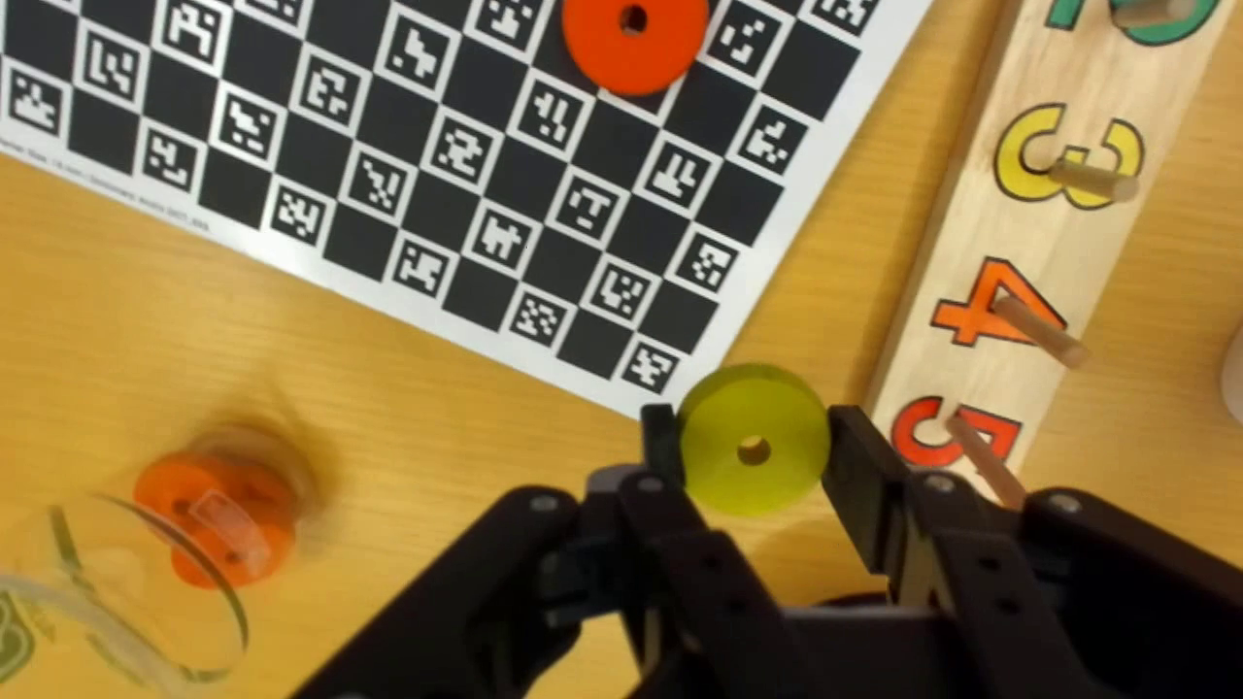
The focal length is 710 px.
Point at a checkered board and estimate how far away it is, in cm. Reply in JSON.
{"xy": [448, 176], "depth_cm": 21.2}
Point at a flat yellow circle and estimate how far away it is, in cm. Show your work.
Pixel: (753, 412)
Endpoints: (746, 363), (762, 514)
Apparent span = √((762 - 746)² + (514 - 363)²) = 152 px
Physical span ≈ 3.7 cm
Depth = focal length × physical span / apparent span = 710 × 3.7 / 152 = 17.3 cm
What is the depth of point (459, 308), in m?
0.230
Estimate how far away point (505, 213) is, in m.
0.215
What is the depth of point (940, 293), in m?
0.218
